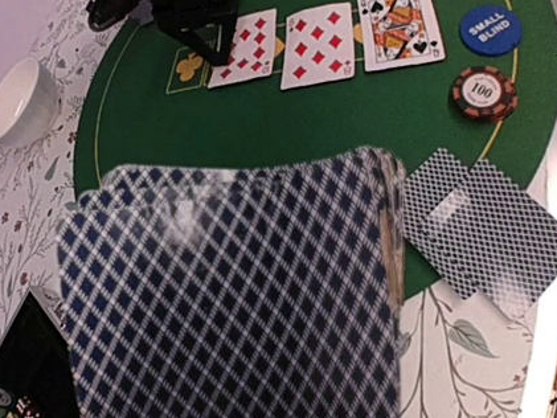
camera to the spot at pixel (371, 306) distance pls
No need to be exact.
67 millimeters.
Guess how far the spot at pixel (428, 341) is from the lens. No need to be exact.
251 millimeters.
Which one is closer up, the spot at pixel (188, 275) or the spot at pixel (94, 45)?
The spot at pixel (188, 275).
